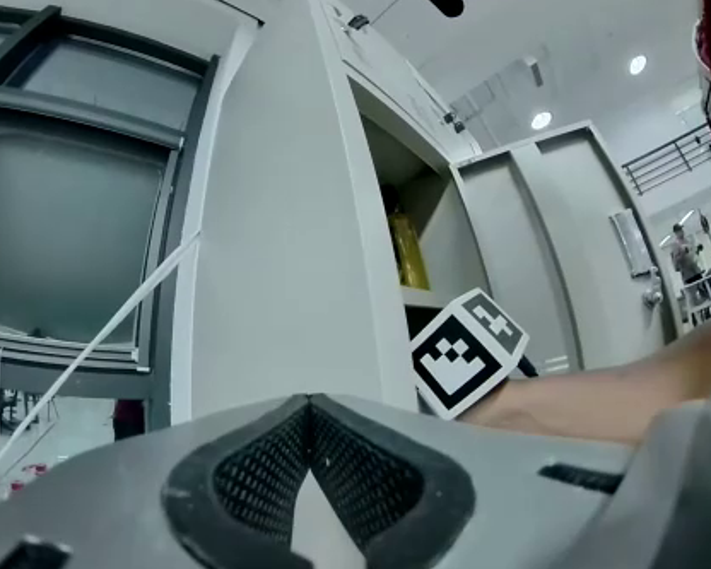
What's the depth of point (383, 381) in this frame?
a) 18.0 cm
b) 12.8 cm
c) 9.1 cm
b
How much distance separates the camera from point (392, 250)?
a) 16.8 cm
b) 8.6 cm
a
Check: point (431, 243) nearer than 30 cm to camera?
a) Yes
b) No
b
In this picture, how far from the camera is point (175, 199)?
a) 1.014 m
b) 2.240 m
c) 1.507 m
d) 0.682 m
d
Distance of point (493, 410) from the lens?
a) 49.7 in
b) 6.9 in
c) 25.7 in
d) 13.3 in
b
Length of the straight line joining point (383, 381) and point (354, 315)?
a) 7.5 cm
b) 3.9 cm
b
